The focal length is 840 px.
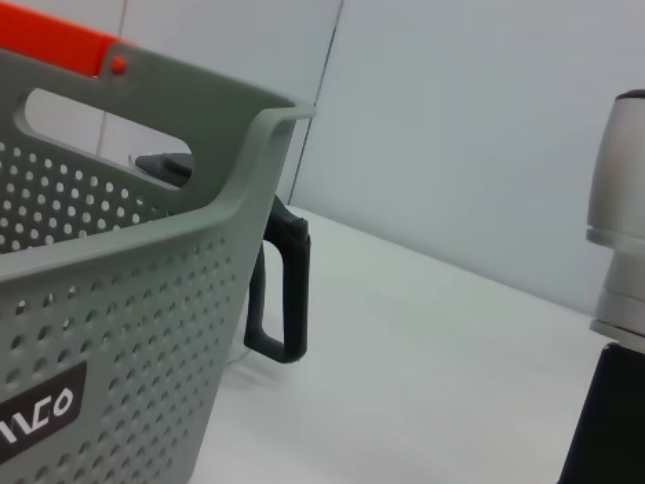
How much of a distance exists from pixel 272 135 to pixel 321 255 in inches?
21.17

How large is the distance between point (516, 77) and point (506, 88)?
1.5cm

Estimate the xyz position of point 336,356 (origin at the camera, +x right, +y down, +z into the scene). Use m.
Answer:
(0.011, 0.084, 0.615)

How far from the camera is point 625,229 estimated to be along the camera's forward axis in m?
0.284

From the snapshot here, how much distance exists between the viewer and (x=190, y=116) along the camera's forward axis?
409 mm

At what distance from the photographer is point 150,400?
315 millimetres

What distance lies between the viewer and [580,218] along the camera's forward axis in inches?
35.31

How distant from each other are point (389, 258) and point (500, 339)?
0.188m

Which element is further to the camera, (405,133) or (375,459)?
(405,133)

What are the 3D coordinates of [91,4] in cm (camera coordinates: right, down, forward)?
(-16.5, -16.9, 59.5)

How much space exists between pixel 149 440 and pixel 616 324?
17.9 centimetres

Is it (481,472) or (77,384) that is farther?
(481,472)

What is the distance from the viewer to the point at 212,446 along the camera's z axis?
45.3 cm

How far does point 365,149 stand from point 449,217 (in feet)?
0.416

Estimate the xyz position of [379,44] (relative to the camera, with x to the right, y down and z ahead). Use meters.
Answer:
(0.065, -0.225, 0.960)

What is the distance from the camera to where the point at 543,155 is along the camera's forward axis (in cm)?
90.3

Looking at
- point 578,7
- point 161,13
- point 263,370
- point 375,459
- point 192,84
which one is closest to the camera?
point 192,84

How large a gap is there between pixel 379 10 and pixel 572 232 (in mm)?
326

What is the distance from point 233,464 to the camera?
0.442 metres

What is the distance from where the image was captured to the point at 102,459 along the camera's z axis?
0.295 metres

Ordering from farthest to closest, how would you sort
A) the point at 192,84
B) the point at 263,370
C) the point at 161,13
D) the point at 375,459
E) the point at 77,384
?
the point at 161,13 > the point at 263,370 > the point at 375,459 > the point at 192,84 > the point at 77,384

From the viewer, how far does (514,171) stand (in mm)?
918

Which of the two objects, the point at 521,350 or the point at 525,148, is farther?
the point at 525,148
